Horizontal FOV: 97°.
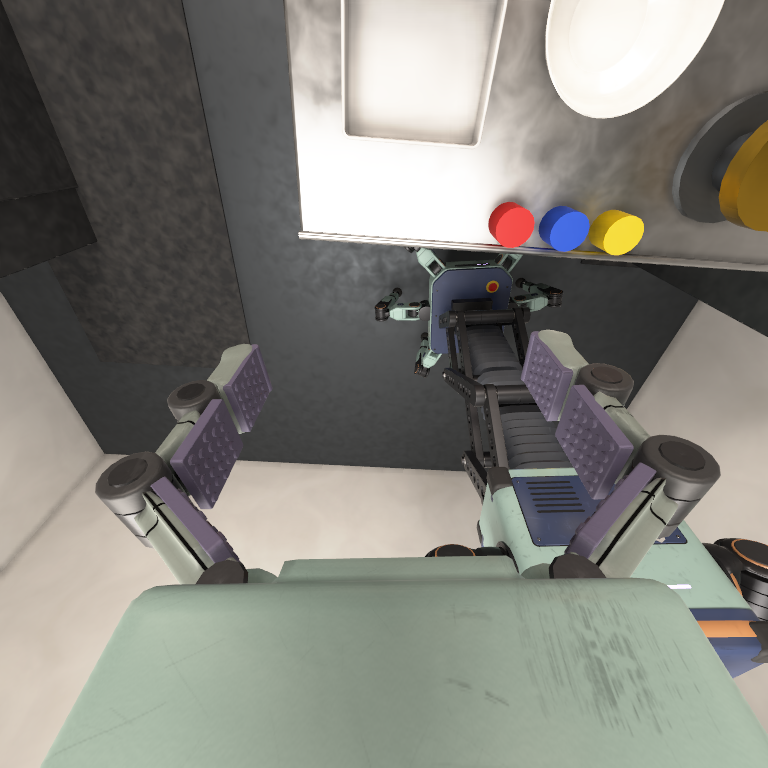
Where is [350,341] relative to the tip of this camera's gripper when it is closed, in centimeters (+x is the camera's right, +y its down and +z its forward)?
(-18.2, -21.7, 166.0)

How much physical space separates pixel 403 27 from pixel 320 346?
1.414 m

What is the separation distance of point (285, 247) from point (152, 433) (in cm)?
160.5

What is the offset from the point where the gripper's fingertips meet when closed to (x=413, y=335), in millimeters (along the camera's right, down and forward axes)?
(151, -245, 1635)

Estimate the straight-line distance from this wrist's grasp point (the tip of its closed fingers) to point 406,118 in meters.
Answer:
0.596

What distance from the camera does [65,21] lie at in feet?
3.556

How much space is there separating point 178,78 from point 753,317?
1.949m

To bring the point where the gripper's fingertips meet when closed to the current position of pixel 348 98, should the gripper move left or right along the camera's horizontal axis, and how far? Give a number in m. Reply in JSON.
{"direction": "left", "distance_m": 0.061}

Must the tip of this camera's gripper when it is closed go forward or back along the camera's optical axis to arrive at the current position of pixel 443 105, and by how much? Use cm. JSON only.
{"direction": "forward", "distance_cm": 40.5}

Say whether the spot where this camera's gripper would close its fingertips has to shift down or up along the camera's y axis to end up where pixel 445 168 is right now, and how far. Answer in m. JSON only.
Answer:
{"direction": "up", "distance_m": 0.374}

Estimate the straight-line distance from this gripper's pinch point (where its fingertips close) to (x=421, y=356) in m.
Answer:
1.516

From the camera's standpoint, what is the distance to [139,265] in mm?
1550

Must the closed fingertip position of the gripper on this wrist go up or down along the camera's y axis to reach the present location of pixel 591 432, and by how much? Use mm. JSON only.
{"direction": "down", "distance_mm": 23}

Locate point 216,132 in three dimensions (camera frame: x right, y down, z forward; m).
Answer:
(-0.628, -0.943, 1.266)

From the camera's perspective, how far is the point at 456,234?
0.668 m

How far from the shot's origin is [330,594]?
47 mm

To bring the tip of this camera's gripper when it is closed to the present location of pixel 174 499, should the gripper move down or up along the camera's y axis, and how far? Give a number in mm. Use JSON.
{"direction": "down", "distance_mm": 37}

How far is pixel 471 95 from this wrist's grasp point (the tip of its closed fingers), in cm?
61.4

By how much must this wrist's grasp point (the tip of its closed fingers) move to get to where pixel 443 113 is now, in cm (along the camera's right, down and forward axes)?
(9.3, -43.1, 41.1)

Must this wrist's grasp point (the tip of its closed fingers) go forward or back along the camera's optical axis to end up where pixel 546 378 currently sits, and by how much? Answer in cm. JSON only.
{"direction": "back", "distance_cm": 2.1}
